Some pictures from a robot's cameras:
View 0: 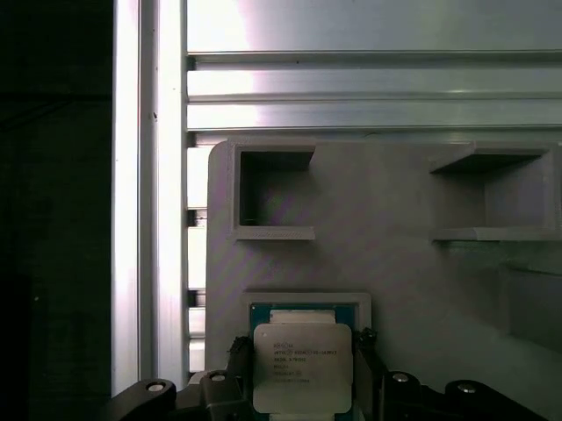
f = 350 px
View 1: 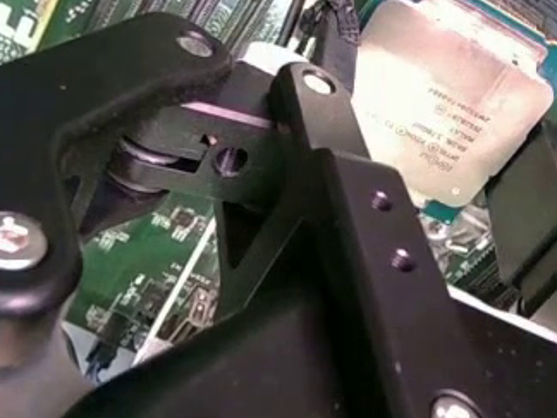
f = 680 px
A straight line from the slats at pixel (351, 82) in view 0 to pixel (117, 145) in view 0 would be 0.124 m long.
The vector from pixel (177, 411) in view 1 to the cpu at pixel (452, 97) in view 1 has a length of 0.103 m.
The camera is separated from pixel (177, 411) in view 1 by 0.062 m.
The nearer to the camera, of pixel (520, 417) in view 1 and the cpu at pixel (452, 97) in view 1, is pixel (520, 417) in view 1.
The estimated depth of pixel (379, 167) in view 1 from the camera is 0.094 m.
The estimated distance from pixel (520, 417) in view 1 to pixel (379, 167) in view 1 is 0.037 m.
